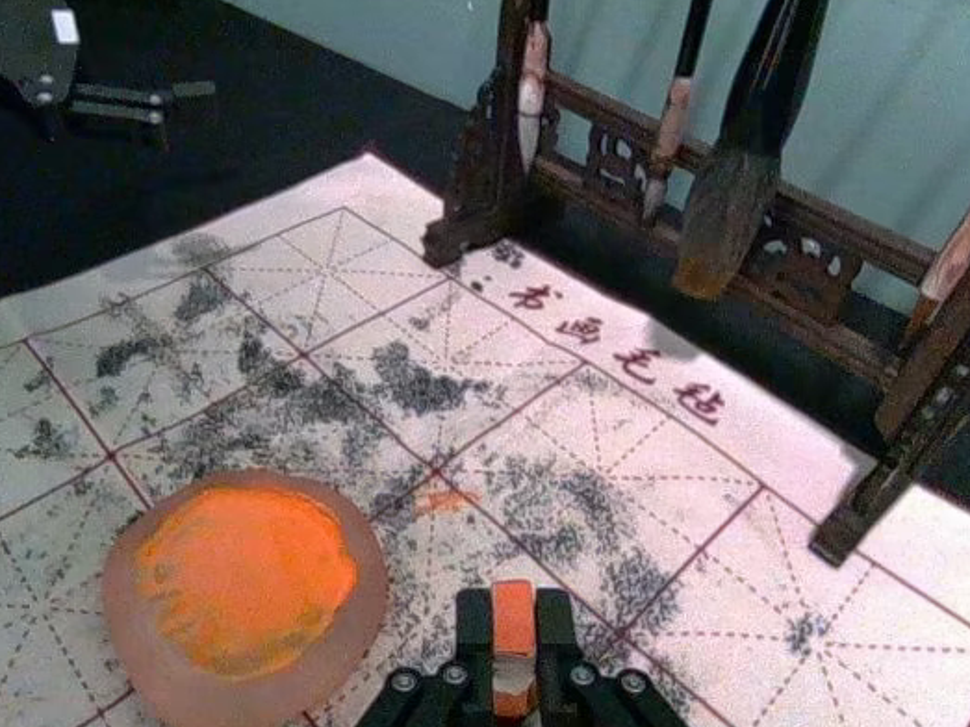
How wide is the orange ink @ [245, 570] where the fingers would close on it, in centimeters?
6.7
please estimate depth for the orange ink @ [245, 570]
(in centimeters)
25.8
